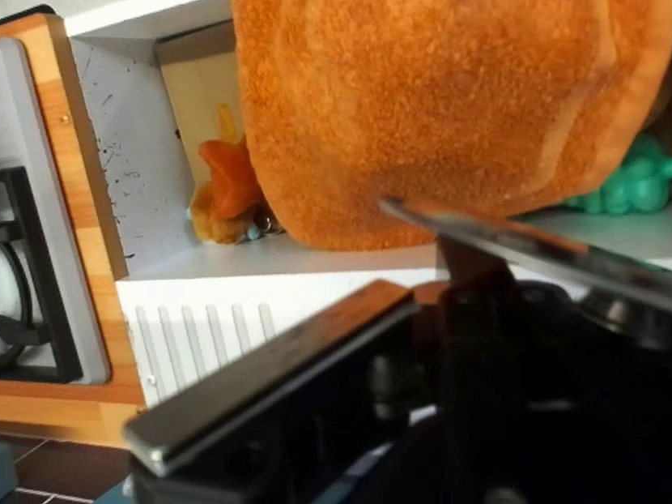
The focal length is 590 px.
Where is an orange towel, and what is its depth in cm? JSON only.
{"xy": [453, 44], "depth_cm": 21.7}
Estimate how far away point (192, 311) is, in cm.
35.4
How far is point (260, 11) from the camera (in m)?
0.280
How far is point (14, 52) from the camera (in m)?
0.352
